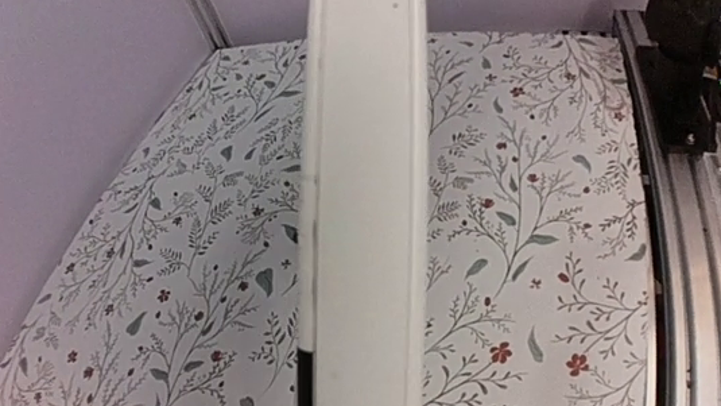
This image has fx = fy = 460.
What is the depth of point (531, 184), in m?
0.436
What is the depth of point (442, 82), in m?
0.575
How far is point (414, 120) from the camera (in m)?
0.084
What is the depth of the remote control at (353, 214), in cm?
8.8
